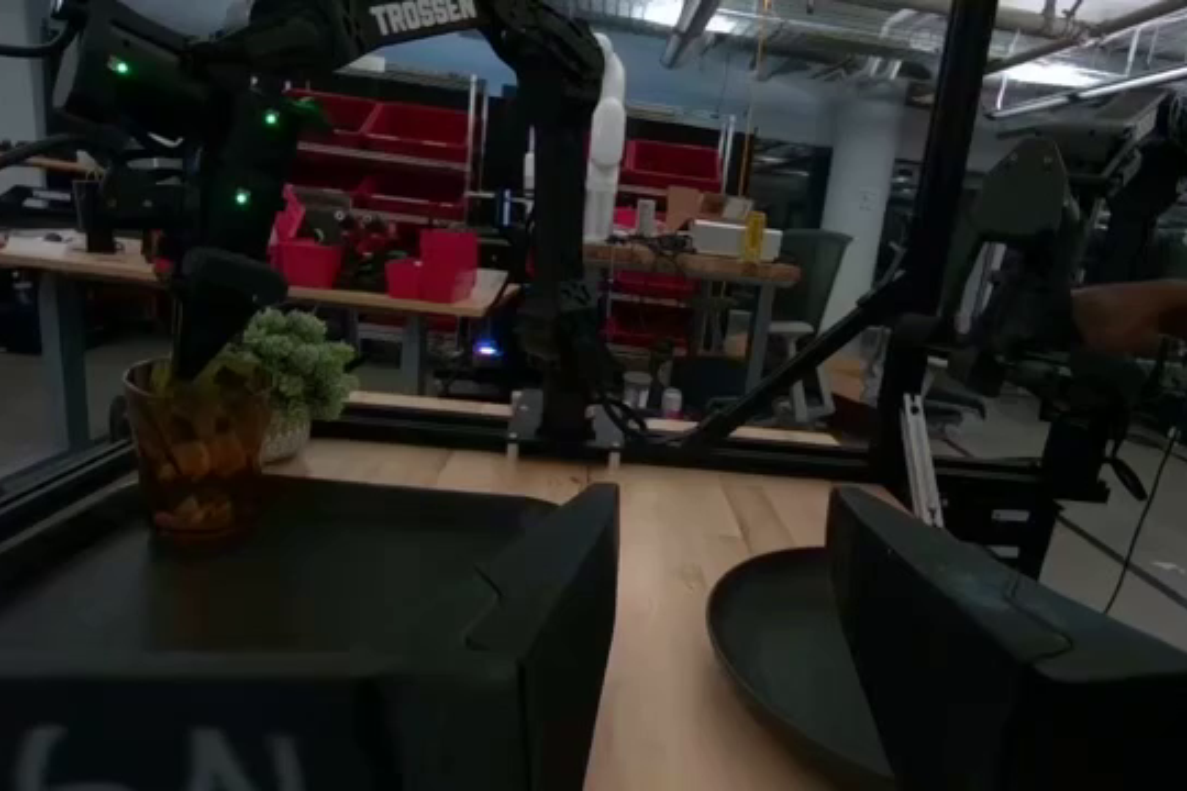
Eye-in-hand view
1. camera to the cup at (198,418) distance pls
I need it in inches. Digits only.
19.2
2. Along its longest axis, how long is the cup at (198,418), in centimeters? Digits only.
12.0
